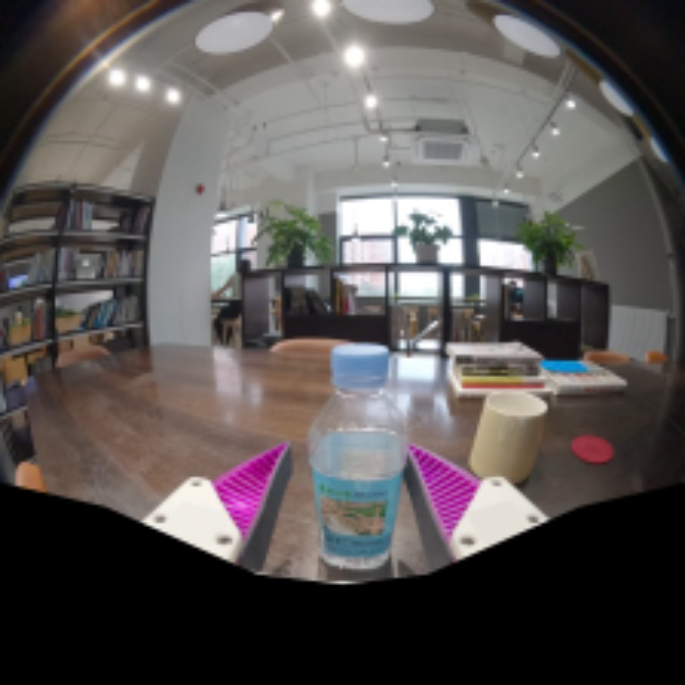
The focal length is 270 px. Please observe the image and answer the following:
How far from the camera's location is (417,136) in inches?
101.86

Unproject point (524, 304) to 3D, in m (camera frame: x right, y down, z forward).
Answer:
(1.447, -0.299, 1.767)

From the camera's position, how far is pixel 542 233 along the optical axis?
1.40 m

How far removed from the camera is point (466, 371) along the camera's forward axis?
1.819 feet

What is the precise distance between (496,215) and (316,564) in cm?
690.4

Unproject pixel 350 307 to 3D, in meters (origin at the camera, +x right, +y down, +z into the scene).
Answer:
(0.046, -0.233, 1.810)

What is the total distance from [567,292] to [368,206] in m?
5.32

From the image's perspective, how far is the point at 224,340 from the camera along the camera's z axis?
3.37 meters

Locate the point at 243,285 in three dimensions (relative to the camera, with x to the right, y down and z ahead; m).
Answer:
(-0.791, -0.440, 1.981)

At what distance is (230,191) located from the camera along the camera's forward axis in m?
5.68

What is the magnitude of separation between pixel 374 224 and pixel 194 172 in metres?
4.44

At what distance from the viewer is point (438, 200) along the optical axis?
5.40 metres

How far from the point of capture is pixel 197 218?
2527 mm

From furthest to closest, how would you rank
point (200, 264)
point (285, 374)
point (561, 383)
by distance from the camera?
1. point (200, 264)
2. point (285, 374)
3. point (561, 383)

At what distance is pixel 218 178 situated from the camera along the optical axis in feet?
8.91

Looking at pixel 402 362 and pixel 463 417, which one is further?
pixel 402 362

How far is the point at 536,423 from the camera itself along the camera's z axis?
212 mm

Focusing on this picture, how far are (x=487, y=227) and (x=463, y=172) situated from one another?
1425 mm

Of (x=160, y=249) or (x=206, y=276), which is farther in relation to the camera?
(x=206, y=276)

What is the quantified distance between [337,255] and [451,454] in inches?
247.71

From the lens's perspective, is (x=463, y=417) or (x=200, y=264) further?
(x=200, y=264)

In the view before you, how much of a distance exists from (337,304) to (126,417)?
152.9cm

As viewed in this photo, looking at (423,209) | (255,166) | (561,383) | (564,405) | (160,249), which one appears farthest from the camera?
(423,209)
